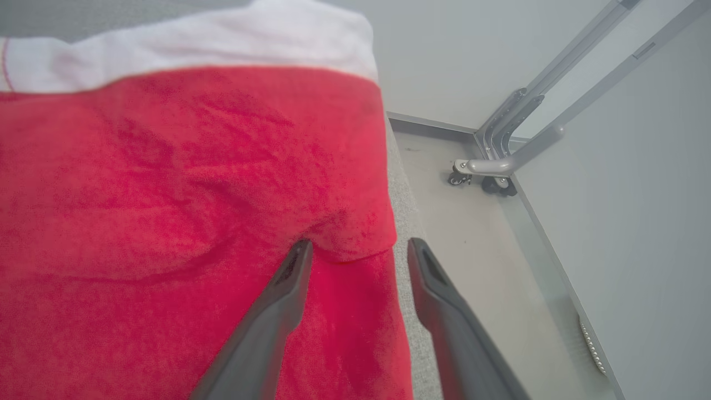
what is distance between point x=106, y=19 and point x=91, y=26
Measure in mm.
15 mm
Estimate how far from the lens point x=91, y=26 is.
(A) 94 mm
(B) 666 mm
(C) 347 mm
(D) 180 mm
(D)
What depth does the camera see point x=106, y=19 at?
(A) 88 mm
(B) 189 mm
(B)
